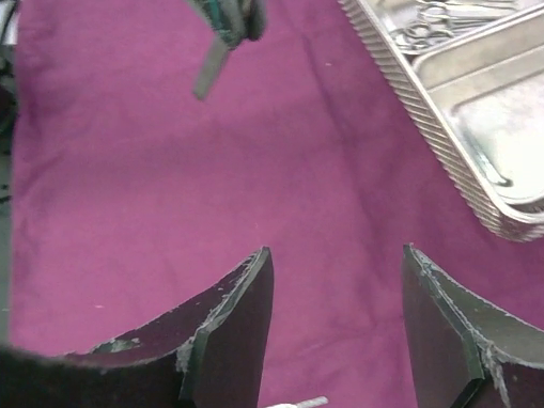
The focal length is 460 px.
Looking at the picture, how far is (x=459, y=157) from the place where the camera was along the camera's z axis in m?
0.325

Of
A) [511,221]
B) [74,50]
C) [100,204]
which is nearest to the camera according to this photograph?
[511,221]

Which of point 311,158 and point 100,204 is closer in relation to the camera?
point 311,158

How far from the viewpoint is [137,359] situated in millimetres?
67

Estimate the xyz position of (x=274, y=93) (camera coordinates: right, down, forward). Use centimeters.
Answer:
(0.4, -10.8, 45.7)

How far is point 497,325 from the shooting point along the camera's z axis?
3.16 inches

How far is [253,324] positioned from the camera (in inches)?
4.52

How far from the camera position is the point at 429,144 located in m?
0.395

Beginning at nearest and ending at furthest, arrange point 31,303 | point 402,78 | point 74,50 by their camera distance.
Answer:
point 402,78 < point 31,303 < point 74,50

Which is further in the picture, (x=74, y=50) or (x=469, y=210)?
(x=74, y=50)

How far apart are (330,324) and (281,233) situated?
8.7cm

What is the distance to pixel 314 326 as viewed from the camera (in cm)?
34.9

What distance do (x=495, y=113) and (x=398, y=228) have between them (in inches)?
5.57

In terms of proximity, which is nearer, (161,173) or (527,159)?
(527,159)

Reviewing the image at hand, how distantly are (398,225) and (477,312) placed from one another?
0.945 feet

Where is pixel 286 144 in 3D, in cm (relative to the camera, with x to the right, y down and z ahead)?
(1.5, -5.4, 42.7)

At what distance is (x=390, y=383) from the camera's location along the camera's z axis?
0.319 metres

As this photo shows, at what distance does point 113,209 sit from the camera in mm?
437

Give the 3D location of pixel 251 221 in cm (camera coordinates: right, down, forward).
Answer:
(-1.6, 1.5, 40.0)

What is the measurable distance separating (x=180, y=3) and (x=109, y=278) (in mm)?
320

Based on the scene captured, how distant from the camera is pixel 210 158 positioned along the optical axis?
439 millimetres

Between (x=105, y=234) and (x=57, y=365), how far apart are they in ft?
1.317

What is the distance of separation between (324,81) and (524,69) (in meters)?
0.190
